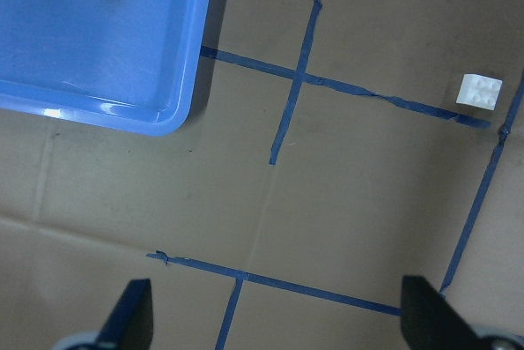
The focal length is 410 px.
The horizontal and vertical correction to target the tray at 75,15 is 19.0 cm left and 15.6 cm up.
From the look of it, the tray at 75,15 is 42.9 cm from the camera.
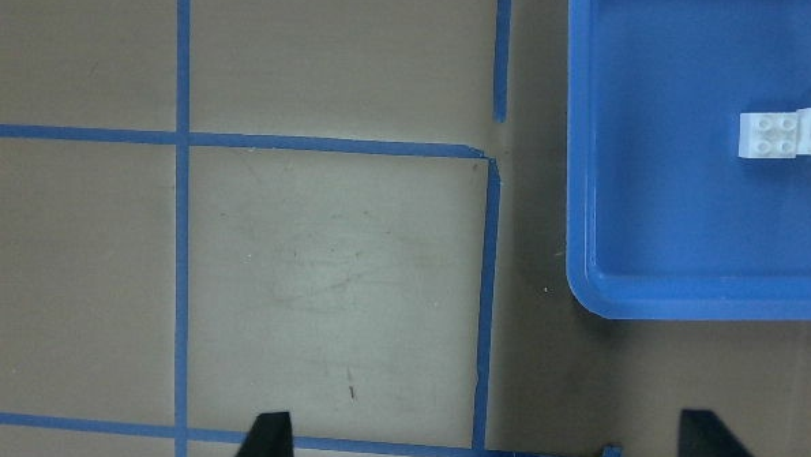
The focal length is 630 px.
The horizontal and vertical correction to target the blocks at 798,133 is 23.6 cm right and 6.6 cm up.
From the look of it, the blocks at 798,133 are 44.2 cm from the camera.
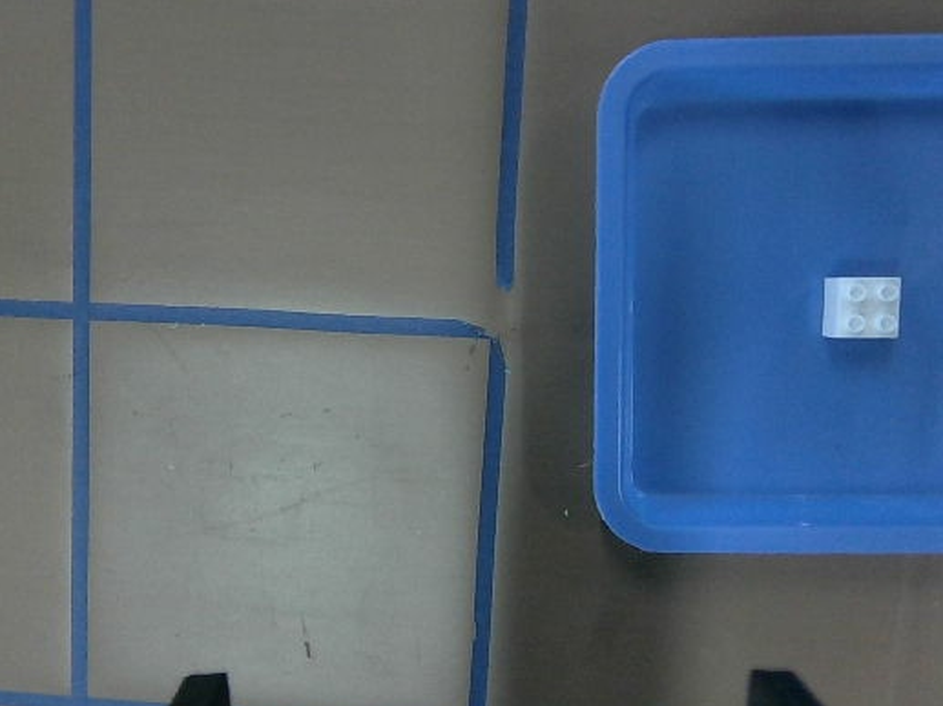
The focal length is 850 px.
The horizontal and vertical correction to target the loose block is 21.4 cm right and 6.2 cm up.
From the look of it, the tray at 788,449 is 47.5 cm from the camera.
